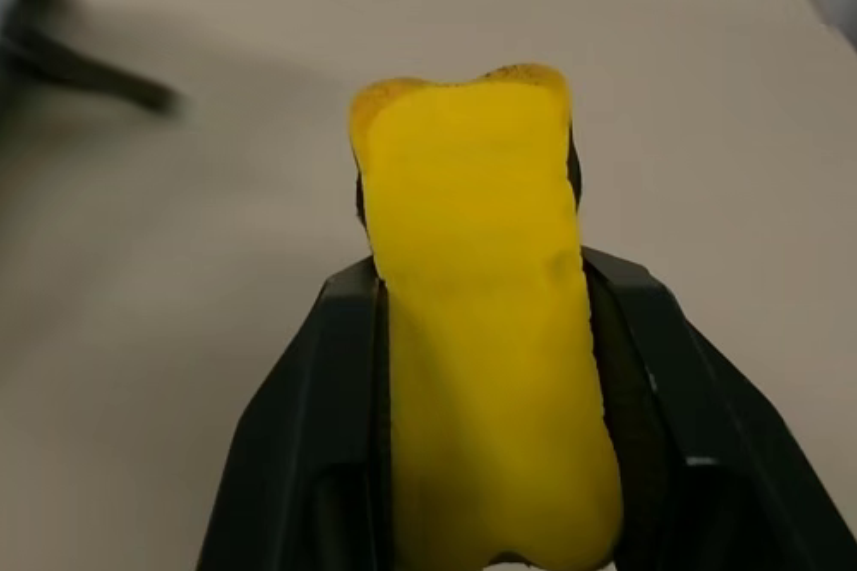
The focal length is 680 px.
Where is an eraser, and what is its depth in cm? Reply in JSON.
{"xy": [491, 336], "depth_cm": 7.7}
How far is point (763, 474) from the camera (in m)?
0.061
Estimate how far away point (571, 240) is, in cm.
8.4
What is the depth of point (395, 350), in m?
0.078
